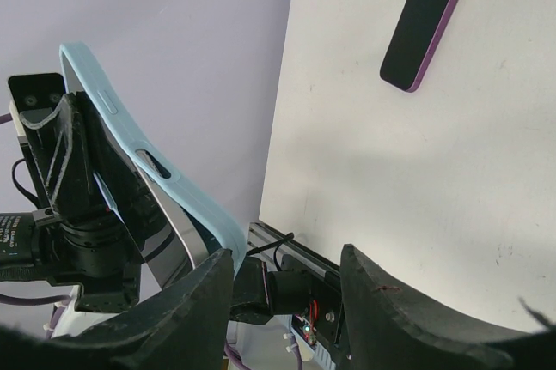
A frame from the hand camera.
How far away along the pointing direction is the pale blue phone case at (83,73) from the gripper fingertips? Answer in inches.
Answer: 3.3 in
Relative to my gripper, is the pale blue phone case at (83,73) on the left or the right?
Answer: Left
